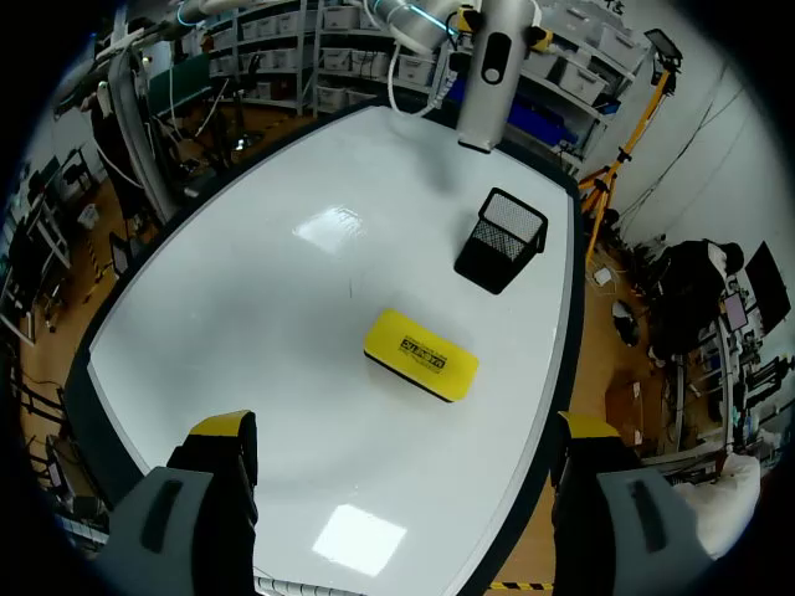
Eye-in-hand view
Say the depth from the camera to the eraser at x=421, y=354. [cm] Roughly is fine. It's 24 centimeters away.
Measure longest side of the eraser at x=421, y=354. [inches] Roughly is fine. My estimate is 4 inches.
